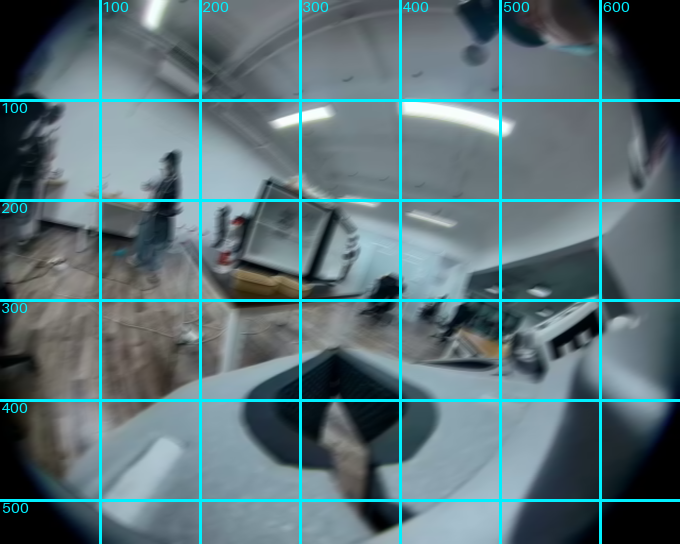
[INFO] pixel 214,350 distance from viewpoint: 1.0 m.
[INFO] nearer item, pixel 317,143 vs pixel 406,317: Pixel 317,143.
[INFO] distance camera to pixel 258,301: 0.5 m.
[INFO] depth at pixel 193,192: 2.4 m.
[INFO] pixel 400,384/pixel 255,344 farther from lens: Pixel 255,344.
